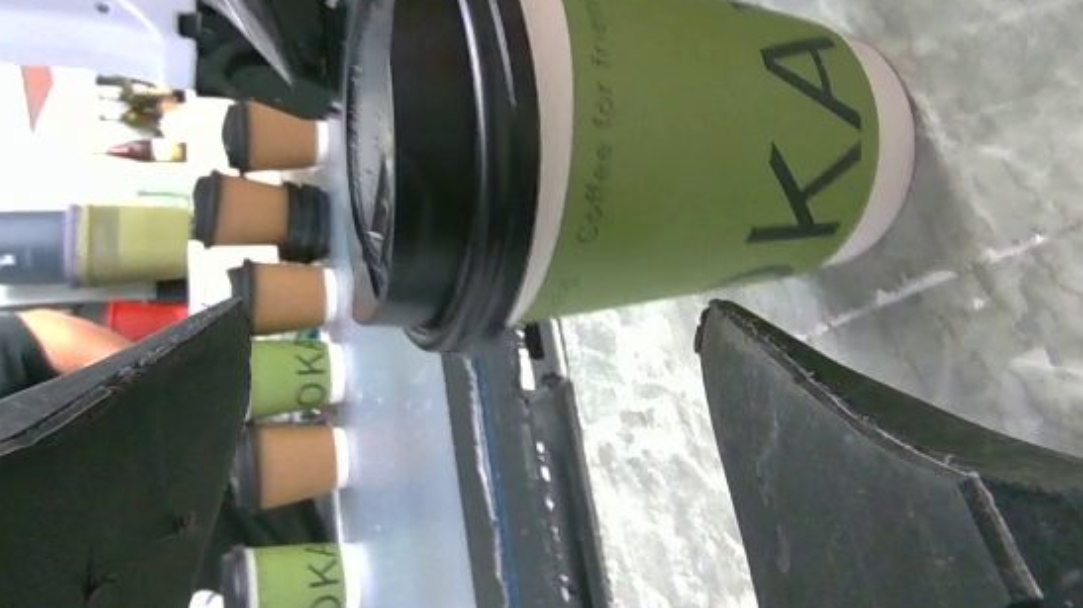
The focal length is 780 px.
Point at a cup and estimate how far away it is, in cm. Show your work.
Pixel: (297, 373)
Endpoints: (297, 339), (297, 410)
Span in the image = 410 - 339 = 71 px
Actual span ≈ 7.0 cm
Depth = focal length · actual span / span in the image = 780 · 7.0 / 71 = 76.9 cm
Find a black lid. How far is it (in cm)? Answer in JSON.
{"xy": [236, 591], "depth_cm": 68.6}
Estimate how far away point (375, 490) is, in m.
0.66
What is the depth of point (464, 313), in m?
0.14
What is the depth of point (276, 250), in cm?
87.7
